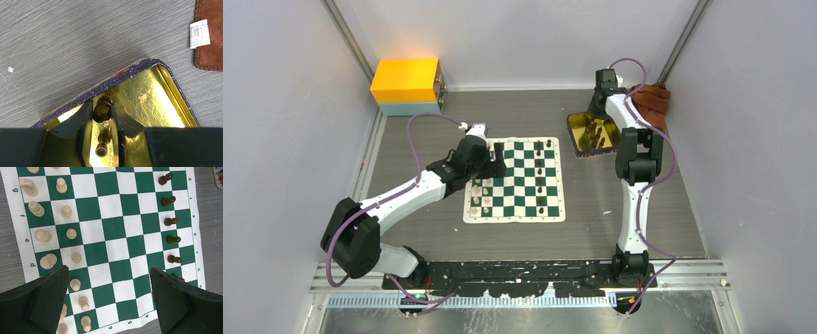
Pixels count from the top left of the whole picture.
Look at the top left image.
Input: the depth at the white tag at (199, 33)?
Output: 14.9 cm.
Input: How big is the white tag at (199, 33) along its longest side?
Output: 2.4 cm.
